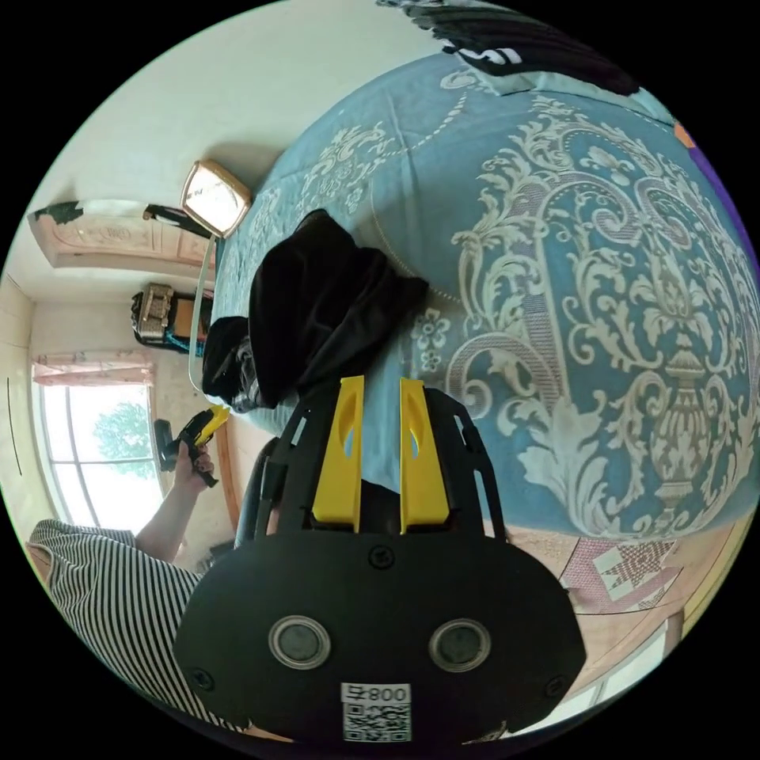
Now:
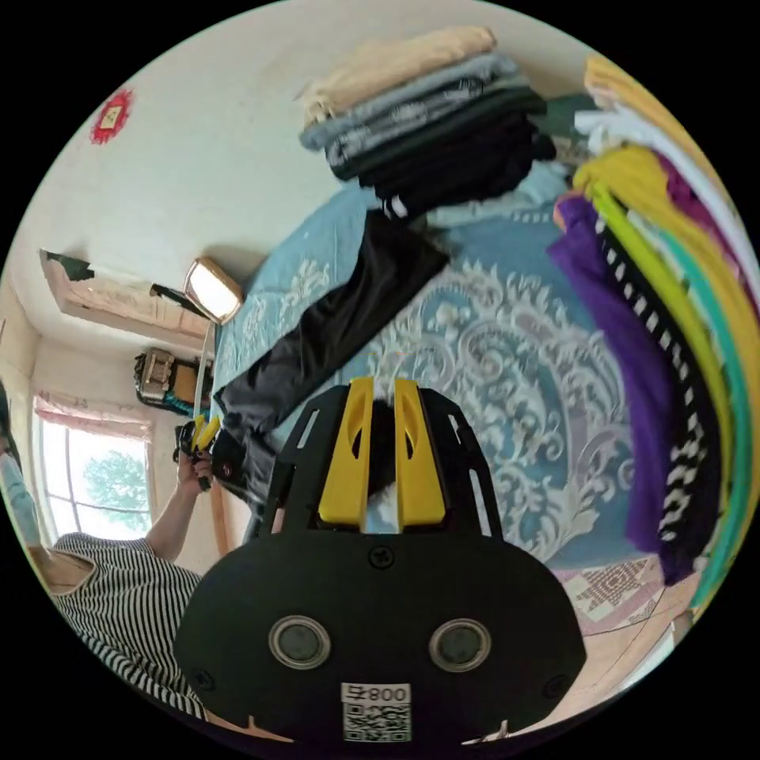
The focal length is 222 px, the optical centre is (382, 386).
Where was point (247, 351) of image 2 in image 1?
[253, 252]
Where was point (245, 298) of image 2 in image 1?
[253, 200]
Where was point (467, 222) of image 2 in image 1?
out of view
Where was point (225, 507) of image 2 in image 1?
[231, 448]
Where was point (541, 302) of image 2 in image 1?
out of view
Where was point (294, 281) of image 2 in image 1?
[326, 152]
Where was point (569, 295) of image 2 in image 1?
out of view
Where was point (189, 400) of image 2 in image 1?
[191, 336]
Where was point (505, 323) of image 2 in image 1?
out of view
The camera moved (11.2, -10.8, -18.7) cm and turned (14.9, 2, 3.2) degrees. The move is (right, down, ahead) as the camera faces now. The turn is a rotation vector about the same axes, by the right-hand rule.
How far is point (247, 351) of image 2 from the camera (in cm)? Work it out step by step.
In image 1: (253, 252)
Lens distortion: too large to triangulate
Estimated depth ~ 84.5 cm
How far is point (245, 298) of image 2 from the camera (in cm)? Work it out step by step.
In image 1: (253, 200)
Lens distortion: too large to triangulate
Estimated depth ~ 102.0 cm
